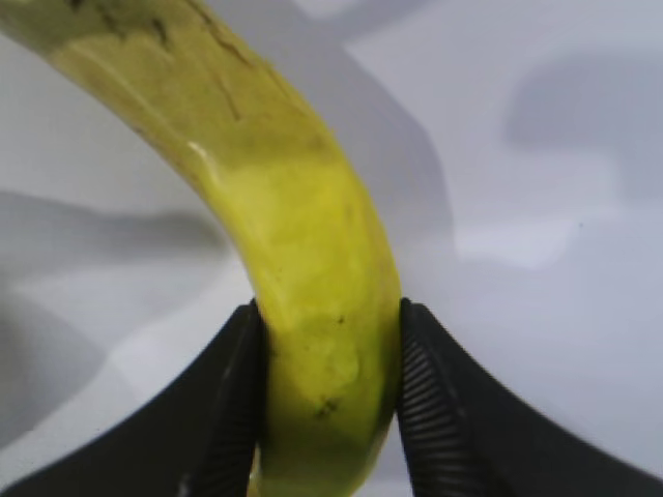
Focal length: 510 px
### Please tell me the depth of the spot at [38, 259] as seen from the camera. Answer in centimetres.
13.3 cm

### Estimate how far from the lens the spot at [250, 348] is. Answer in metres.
0.096 m

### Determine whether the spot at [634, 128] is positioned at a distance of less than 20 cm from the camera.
Yes

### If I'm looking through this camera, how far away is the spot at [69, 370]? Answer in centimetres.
13.2 cm

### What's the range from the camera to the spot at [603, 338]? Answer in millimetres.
151 mm

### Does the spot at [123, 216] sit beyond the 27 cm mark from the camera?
No

